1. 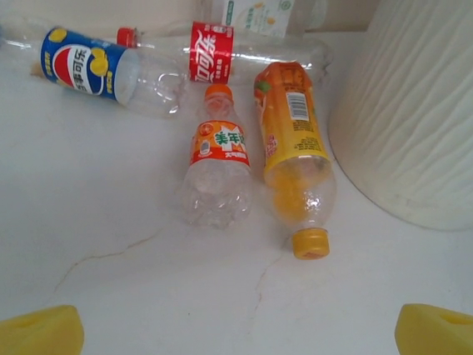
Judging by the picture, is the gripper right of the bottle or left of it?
right
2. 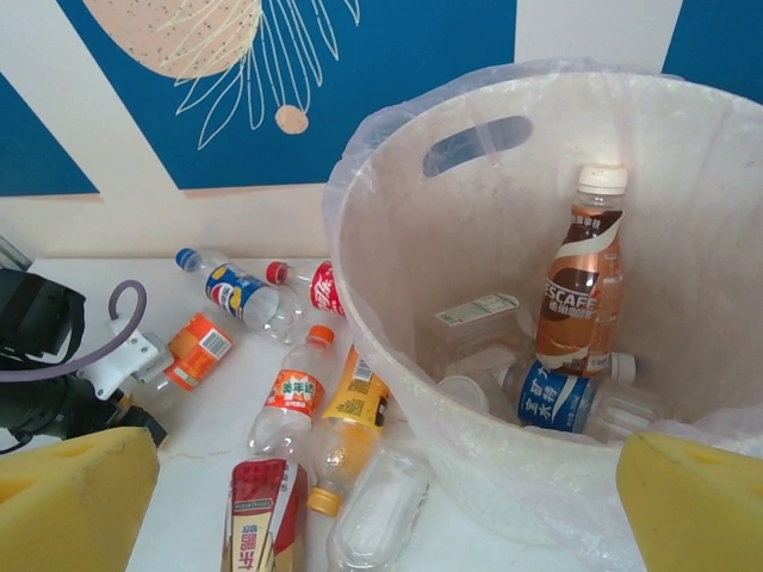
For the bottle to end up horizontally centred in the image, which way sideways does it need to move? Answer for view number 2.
left
